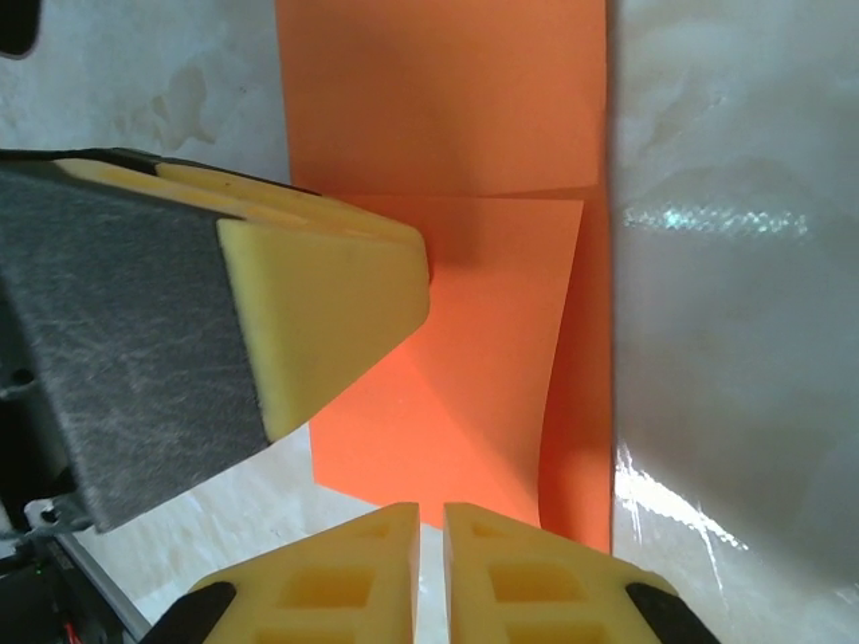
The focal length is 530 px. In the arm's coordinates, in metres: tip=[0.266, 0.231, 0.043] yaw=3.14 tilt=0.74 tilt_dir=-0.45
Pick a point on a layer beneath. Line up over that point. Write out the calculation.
Layer beneath: at (580, 403)
Going straight down, the gripper lands at: (527, 465)
Offset right in the image ≈ 0.012 m
Offset up in the image ≈ 0.017 m
Image right, in the arm's axes = (cos(yaw), sin(yaw)) = (cos(3.14), sin(3.14)) = (-1.000, 0.002)
Image up, in the arm's axes = (-sin(yaw), cos(yaw)) = (-0.002, -1.000)
Move = offset right × image right + offset up × image up = 0.012 × (-1.000, 0.002) + 0.017 × (-0.002, -1.000) = (-0.012, -0.017) m
Target = tip + move = (0.266, 0.231) + (-0.012, -0.017) = (0.254, 0.214) m
Length of the move = √((-0.012)² + (-0.017)²) = 0.021 m
Lined up to begin with (within 0.02 m)? 0.021 ≥ 0.02, so no
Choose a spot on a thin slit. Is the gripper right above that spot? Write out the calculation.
Thin slit: at (431, 564)
Going straight down, the gripper lands at: (527, 465)
Offset right in the image ≈ -0.030 m
Offset up in the image ≈ -0.037 m
Image right, in the arm's axes = (cos(yaw), sin(yaw)) = (cos(3.14), sin(3.14)) = (-1.000, 0.002)
Image up, in the arm's axes = (-sin(yaw), cos(yaw)) = (-0.002, -1.000)
Move = offset right × image right + offset up × image up = -0.030 × (-1.000, 0.002) + (-0.037) × (-0.002, -1.000) = (0.030, 0.037) m
Target = tip + move = (0.266, 0.231) + (0.030, 0.037) = (0.296, 0.268) m
Length of the move = √(0.030² + 0.037²) = 0.048 m
Lined up (within 0.02 m)? 0.048 ≥ 0.02, so no
